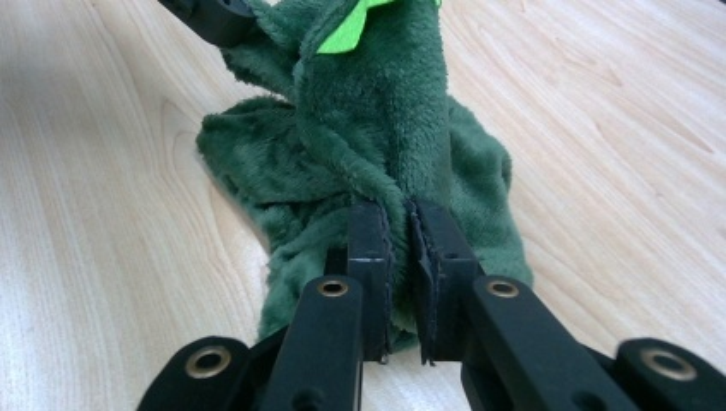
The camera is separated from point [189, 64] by 246 mm.
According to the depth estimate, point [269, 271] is 175 mm from the camera.
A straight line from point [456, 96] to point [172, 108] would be 180 mm long.
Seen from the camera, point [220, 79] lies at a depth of 240 mm.
